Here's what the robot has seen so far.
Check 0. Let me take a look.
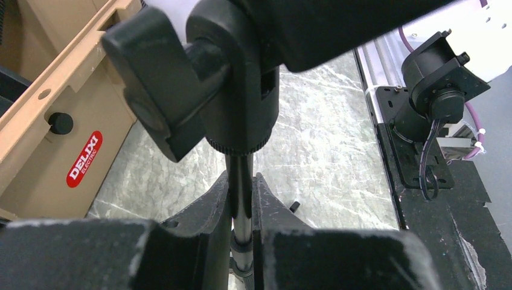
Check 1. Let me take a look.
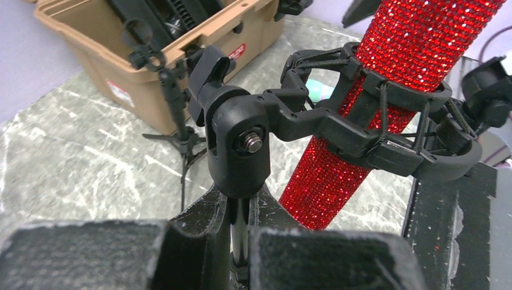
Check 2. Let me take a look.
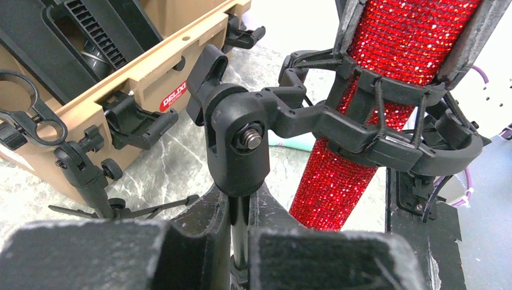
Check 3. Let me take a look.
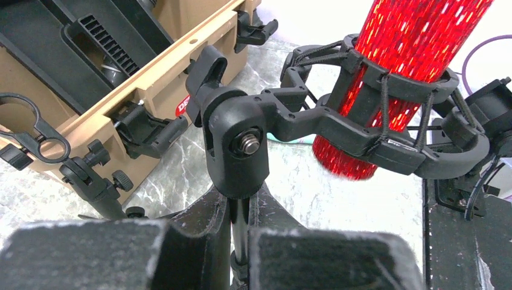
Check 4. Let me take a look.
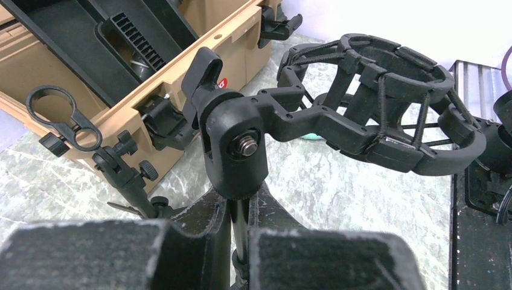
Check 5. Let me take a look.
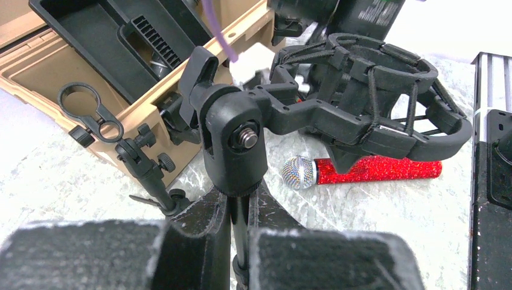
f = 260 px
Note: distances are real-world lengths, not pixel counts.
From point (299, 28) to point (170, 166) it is 30.3 centimeters.
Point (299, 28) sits 41.8 centimeters from the camera.
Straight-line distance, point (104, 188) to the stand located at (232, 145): 42.5 centimeters.
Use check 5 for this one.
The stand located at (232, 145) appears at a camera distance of 7.9 centimeters.
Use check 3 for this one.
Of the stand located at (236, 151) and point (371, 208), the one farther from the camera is point (371, 208).
